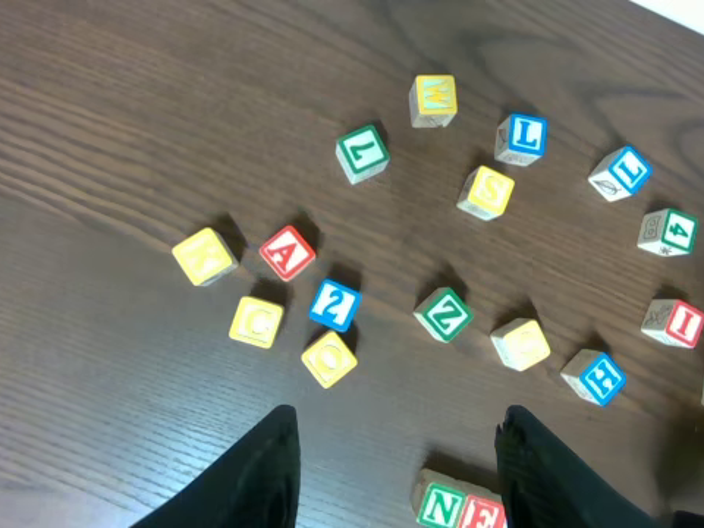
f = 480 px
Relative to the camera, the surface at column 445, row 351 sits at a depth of 375 millimeters.
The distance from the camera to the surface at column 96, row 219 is 363 millimeters.
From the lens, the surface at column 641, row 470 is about 379 millimeters away.
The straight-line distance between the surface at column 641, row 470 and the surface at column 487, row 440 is 140 millimeters.
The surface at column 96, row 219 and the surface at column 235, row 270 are 106 millimeters apart.
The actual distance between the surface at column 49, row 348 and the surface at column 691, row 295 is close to 516 millimeters.
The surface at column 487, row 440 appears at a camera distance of 372 millimeters.
